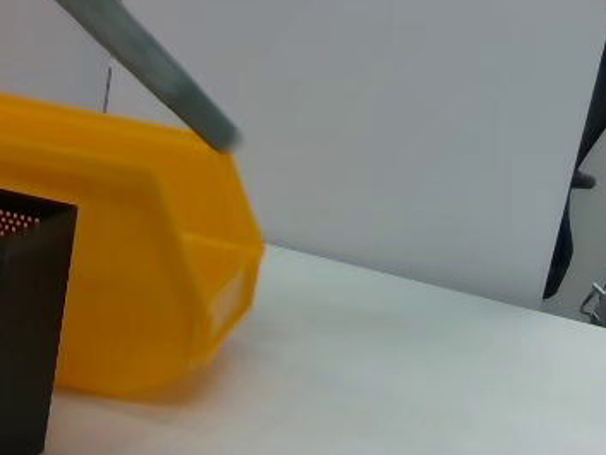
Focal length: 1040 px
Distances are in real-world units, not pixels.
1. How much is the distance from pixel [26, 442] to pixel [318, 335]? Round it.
They're about 27 centimeters apart.
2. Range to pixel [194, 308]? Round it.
Close to 48 centimeters.
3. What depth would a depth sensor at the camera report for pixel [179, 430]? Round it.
I'd estimate 49 centimeters.
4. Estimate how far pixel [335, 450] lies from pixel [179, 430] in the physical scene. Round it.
8 centimeters or so.
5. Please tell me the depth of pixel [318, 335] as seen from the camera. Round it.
66 centimeters.
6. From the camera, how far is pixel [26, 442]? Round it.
Roughly 42 centimeters.
